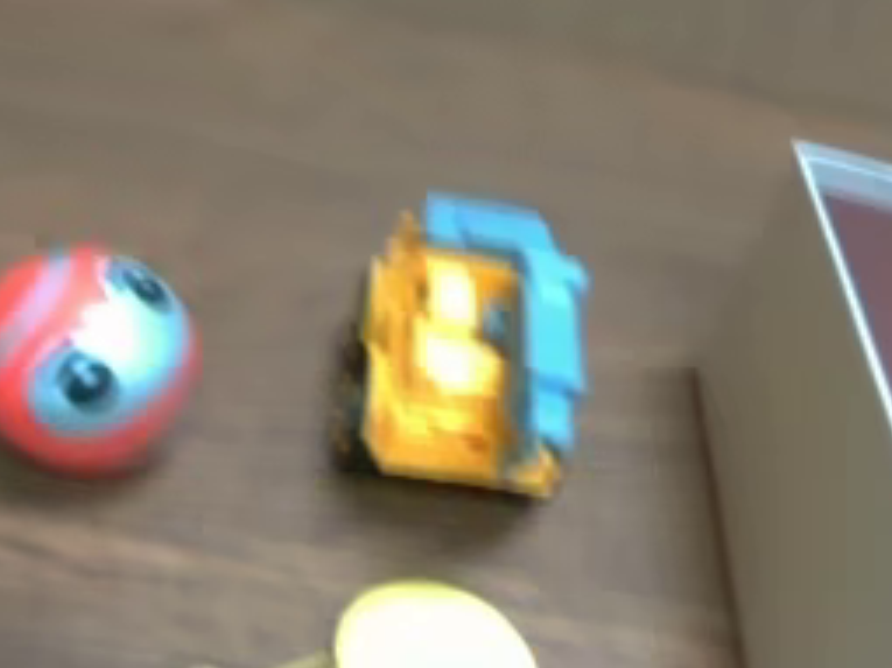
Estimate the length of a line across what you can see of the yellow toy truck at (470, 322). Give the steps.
True size ≈ 8.4 cm
Opposite edges: (448, 480), (488, 203)
Apparent size = √((488 − 448)² + (480 − 203)²) = 280 px
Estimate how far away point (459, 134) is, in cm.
51.8
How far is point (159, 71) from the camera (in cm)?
50.1
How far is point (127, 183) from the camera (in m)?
0.428
